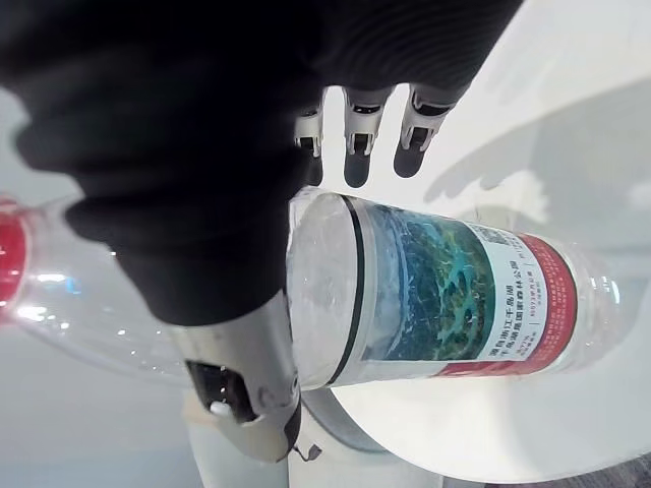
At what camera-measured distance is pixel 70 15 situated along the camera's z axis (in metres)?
0.032

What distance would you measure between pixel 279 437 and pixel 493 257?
0.087 metres

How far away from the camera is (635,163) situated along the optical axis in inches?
4.80

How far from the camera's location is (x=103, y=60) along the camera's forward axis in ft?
0.115

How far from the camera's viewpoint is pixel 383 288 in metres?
0.090

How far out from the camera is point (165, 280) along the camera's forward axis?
5.4 cm

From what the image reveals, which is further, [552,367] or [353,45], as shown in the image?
[552,367]

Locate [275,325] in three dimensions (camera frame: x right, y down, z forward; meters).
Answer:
(-0.009, 0.015, 0.064)

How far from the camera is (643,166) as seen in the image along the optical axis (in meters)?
0.119

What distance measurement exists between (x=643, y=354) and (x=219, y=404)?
0.157 metres

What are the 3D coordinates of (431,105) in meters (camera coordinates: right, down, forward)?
(0.040, -0.053, 0.108)

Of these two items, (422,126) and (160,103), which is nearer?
(160,103)

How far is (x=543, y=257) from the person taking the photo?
117mm

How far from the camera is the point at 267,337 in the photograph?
0.064m

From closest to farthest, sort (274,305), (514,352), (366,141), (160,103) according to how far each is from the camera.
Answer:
(160,103) → (274,305) → (514,352) → (366,141)

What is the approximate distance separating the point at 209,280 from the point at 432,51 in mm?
54

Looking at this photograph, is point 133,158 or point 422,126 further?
point 422,126

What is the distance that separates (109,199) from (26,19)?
2.3 cm

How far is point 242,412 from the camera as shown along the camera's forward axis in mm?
70

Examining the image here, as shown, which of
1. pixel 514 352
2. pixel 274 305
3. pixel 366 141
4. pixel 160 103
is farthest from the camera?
pixel 366 141

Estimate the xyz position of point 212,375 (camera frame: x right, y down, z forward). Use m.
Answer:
(-0.022, 0.026, 0.065)

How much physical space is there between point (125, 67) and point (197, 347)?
48mm

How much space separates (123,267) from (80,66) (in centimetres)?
3.2
